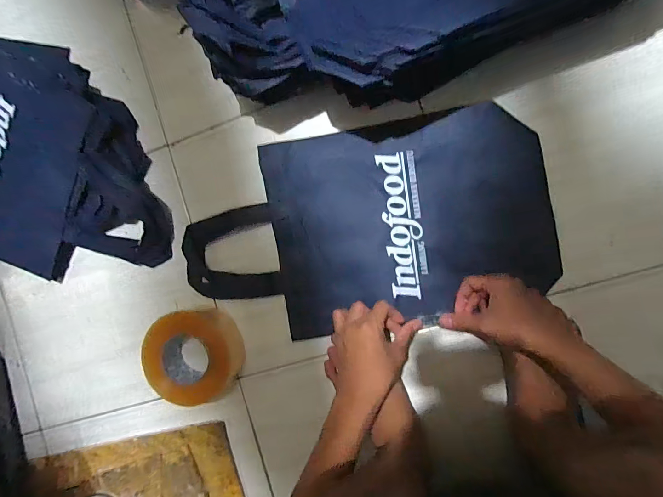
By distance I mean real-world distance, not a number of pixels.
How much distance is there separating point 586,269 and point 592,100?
23.2 centimetres

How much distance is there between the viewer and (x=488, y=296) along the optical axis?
1.427 ft

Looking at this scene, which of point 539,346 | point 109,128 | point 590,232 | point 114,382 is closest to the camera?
point 539,346

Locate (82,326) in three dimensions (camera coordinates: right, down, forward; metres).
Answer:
(-0.443, 0.139, 0.620)

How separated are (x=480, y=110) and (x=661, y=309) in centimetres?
35.6

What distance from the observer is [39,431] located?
2.105ft

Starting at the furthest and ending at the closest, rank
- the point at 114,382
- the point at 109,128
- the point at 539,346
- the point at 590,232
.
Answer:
the point at 114,382, the point at 109,128, the point at 590,232, the point at 539,346

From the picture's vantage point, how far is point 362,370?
41.3cm

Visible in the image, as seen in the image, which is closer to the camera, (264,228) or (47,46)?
(264,228)

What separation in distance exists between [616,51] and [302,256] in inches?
20.58

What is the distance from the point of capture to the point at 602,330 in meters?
0.491

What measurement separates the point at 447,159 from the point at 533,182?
0.400ft

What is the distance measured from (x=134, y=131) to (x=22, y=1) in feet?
1.080

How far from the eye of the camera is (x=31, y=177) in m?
0.614

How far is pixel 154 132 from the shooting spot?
580 mm

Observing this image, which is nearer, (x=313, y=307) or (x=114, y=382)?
(x=313, y=307)

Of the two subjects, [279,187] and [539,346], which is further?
[279,187]

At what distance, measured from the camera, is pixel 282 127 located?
552 millimetres

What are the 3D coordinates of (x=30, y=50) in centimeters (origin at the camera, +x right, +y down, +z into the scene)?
(-51.3, -33.7, 59.4)

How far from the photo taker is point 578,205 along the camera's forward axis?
483mm

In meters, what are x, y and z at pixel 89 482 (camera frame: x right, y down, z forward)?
(-0.428, 0.415, 0.616)

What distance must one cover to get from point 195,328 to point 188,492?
0.280 meters

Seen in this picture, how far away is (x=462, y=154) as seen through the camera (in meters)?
0.503
